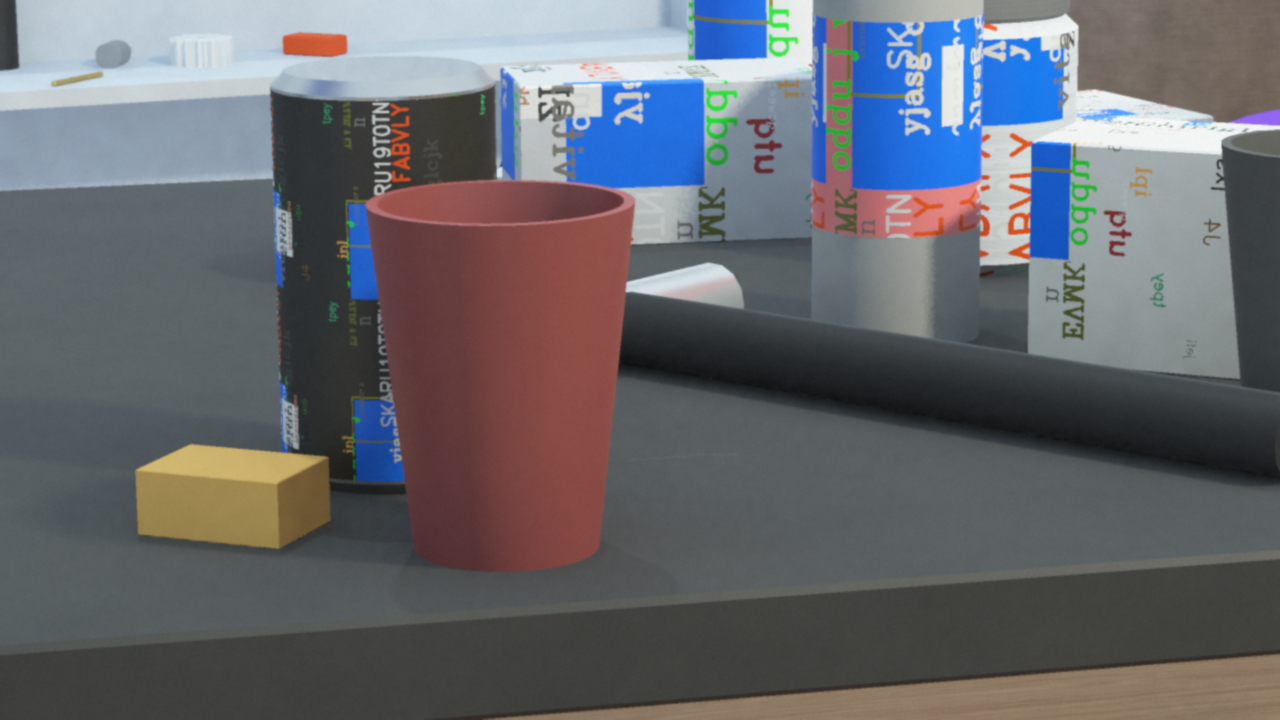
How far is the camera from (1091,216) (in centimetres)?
111.5

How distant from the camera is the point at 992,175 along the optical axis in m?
1.27

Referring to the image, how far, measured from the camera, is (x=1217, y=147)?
1101 millimetres

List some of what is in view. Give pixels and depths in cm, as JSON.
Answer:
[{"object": "box", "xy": [672, 142], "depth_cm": 135.0}]

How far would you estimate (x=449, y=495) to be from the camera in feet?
2.91

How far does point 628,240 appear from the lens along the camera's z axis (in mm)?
887

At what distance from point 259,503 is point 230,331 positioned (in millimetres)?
294

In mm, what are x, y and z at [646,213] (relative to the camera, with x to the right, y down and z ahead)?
(3, -60, 1354)

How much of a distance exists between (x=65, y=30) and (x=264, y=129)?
196 millimetres

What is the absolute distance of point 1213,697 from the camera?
2745 mm

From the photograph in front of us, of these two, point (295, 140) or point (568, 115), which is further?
point (568, 115)

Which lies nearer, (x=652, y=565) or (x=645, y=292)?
(x=652, y=565)

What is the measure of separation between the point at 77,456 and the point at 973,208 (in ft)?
1.10

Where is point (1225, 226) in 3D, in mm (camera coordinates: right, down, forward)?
(194, -44, 1096)

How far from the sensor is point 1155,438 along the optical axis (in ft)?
3.25

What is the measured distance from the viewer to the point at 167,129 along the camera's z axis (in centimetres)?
285.5

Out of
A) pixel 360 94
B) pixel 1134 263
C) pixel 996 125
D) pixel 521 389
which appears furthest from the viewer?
pixel 996 125

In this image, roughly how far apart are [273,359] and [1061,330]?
0.896ft
